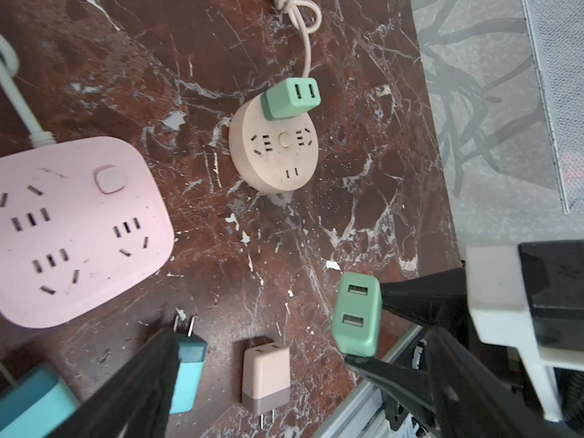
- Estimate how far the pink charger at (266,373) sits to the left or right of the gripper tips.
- Roughly 0.033m to the left.
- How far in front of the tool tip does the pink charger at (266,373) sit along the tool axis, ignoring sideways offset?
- 0.098m along the approach axis.
